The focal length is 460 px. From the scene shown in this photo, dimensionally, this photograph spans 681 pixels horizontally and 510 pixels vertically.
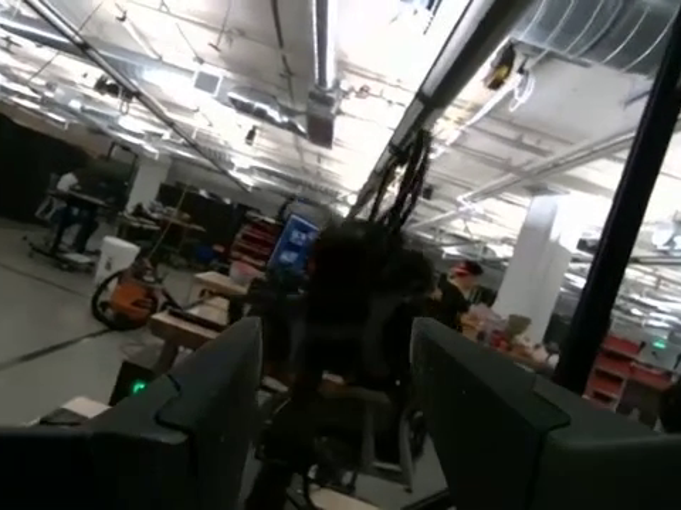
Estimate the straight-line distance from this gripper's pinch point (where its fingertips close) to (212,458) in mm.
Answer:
51

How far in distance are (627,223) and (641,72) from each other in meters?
2.199

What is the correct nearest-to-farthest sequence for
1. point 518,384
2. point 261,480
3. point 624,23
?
point 518,384, point 261,480, point 624,23

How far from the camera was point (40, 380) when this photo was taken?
105.99 inches

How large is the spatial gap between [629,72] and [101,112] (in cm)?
536.7

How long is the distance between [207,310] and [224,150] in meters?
4.004

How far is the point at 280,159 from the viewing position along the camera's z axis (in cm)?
577.9

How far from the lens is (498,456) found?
7.1 cm

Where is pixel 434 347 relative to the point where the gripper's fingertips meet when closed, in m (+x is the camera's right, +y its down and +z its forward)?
(0.018, -0.002, -0.018)

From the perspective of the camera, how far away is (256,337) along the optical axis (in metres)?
0.090

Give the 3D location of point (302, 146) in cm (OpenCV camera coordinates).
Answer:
(-48.6, -136.7, 578.1)

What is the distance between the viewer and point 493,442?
0.073 m

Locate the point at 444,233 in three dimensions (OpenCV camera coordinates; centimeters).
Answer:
(125.3, -26.7, 572.9)

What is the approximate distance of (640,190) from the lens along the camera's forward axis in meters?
0.770

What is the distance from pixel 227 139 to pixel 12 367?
12.336 feet

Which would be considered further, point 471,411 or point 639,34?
point 639,34

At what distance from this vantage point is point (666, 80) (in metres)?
0.758

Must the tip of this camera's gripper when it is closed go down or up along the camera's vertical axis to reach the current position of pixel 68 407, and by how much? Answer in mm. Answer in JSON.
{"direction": "down", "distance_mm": 255}

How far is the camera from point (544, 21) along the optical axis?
2.368 m

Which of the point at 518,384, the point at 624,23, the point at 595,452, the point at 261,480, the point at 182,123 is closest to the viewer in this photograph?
the point at 595,452

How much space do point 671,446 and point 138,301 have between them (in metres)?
5.032

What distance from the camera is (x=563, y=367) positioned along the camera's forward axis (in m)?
0.785

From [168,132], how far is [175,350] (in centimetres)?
447.6

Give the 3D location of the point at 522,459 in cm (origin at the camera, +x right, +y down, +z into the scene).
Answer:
(2.5, 2.9, 6.6)

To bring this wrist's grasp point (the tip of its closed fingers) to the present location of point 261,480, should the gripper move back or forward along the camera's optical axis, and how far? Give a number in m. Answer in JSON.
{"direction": "forward", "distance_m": 0.559}

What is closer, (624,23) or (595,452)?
(595,452)

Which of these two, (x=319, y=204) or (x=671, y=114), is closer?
(x=671, y=114)
